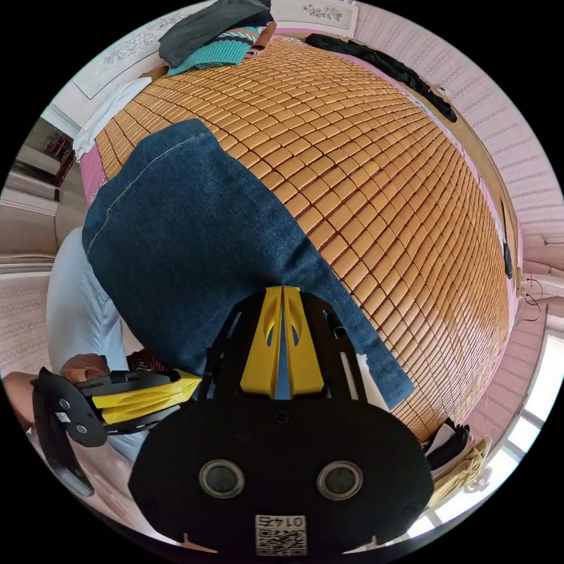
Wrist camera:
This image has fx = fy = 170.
- depth of point <306, 416>
Roughly is fine.
- 4 centimetres
- depth of point <389, 304>
Roughly is fine.
- 22 centimetres
- depth of point <327, 205>
Roughly is fine.
- 20 centimetres
- depth of point <394, 222>
Roughly is fine.
- 22 centimetres
- depth of point <309, 227>
Roughly is fine.
- 20 centimetres
- depth of point <286, 199>
Roughly is fine.
- 19 centimetres
- Range to point <359, 239>? Roughly is fine.
- 21 centimetres
- Tell me the distance between point <394, 222> and point <359, 239>. Roughly is fine.
- 8 centimetres
